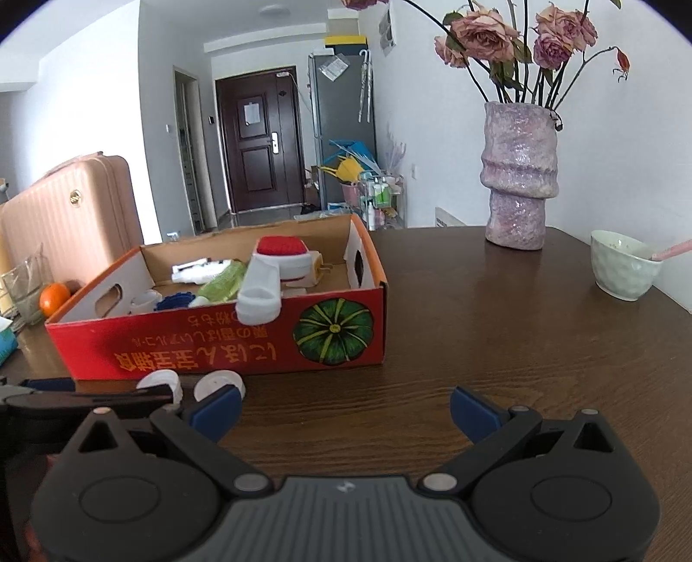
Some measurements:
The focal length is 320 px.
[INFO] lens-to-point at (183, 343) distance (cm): 23
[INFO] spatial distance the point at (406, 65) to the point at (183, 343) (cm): 194
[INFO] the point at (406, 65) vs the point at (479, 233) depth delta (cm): 88
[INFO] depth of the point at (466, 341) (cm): 28
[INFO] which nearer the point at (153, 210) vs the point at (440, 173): point at (440, 173)
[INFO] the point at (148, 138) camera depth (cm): 210
